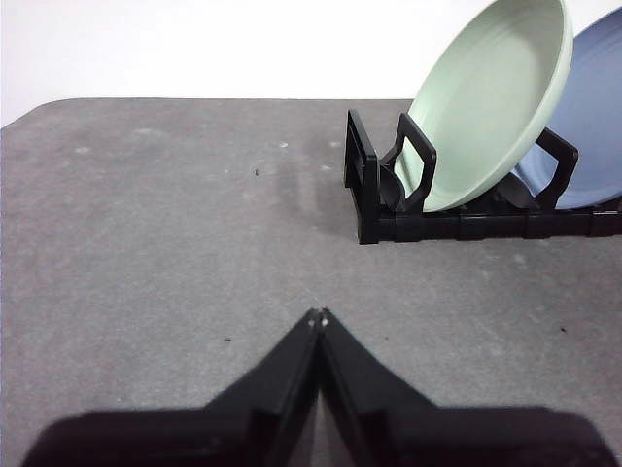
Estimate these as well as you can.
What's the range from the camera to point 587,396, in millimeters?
Estimated at 246 millimeters.

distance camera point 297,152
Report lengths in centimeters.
Roughly 52.6 centimeters from the viewpoint.

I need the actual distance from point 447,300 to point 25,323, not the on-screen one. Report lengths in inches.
Looks like 11.0 inches.

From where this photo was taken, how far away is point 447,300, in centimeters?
It's about 31.1 centimeters away.

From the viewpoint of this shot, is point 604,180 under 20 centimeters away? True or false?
false

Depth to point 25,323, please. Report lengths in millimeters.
Close to 285 millimeters.

